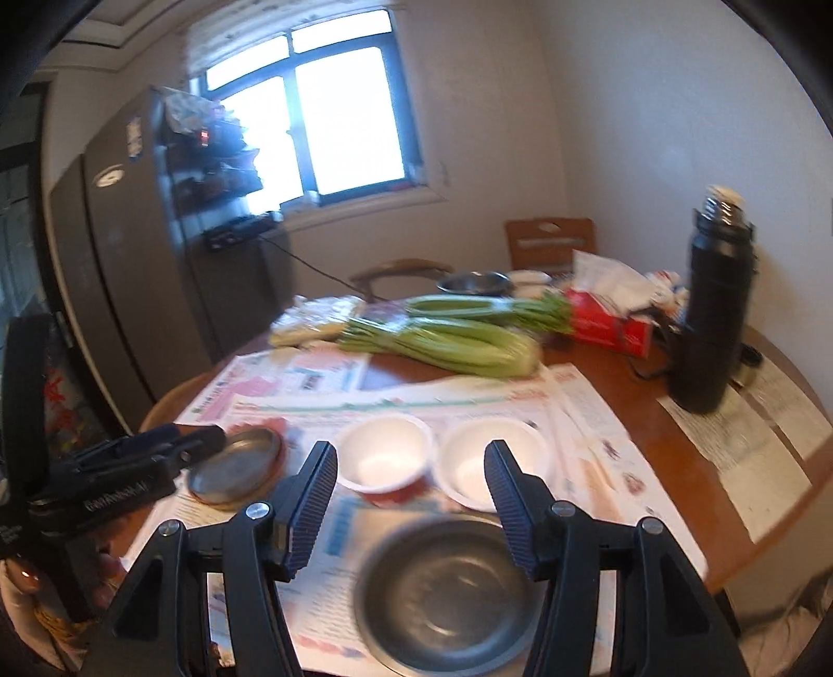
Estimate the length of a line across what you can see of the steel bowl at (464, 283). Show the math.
Physical size ≈ 17.3 cm
Opposite edges: (437, 284), (512, 284)
Apparent size = 512 - 437 = 75 px
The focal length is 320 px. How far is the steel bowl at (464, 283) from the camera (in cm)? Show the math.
Distance from the camera = focal length * physical size / apparent size = 320 * 17.3 / 75 = 73.8 cm
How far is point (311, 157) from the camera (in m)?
1.294
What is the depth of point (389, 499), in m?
0.286
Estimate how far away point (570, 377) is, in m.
0.440
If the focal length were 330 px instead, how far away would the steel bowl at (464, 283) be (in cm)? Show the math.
Distance from the camera = focal length * physical size / apparent size = 330 * 17.3 / 75 = 76.1 cm
